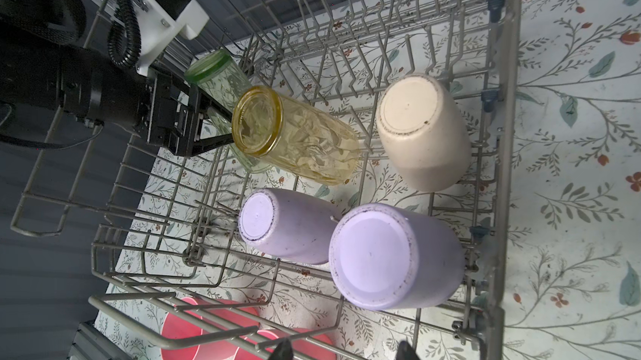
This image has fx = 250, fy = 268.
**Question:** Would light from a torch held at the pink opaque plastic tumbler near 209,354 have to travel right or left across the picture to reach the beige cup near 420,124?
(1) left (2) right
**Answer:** 2

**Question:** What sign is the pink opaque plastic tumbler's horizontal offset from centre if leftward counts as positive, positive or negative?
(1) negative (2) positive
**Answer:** 2

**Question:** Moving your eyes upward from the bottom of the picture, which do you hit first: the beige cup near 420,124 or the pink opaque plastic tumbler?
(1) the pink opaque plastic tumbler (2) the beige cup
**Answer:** 1

